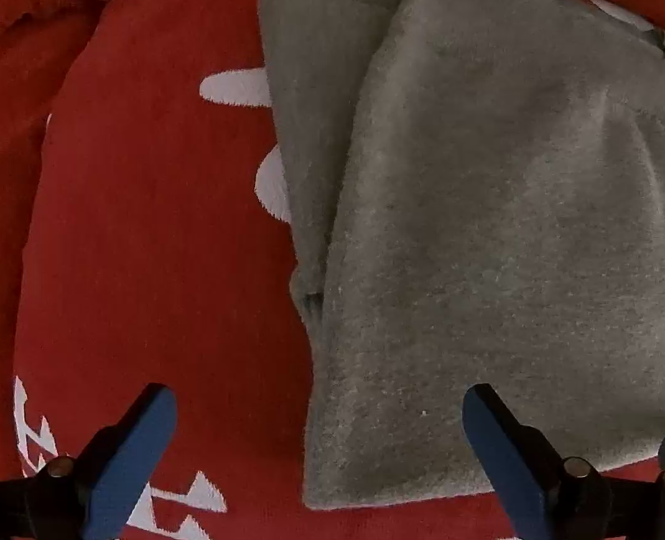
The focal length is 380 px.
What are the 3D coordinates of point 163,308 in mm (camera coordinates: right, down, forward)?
(-82, 19, 174)

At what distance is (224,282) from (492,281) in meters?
0.122

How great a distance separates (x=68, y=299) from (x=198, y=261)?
0.092m

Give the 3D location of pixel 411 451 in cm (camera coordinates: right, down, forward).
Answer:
(3.5, 7.8, 15.0)

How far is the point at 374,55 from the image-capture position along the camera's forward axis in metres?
0.154

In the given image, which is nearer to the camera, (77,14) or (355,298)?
(355,298)

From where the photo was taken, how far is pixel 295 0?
17.2 cm

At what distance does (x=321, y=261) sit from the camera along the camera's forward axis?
155 millimetres

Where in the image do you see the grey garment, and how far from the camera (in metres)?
[534,229], 0.158 metres

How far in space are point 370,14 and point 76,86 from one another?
211mm

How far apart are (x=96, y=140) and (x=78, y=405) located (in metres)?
0.162

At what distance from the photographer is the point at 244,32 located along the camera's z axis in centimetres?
19.4

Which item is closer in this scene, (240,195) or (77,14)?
(240,195)

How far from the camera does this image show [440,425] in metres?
0.152

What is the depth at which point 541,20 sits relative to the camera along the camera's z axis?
7.11 inches

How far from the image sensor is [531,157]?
0.159m

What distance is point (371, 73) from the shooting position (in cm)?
15.3
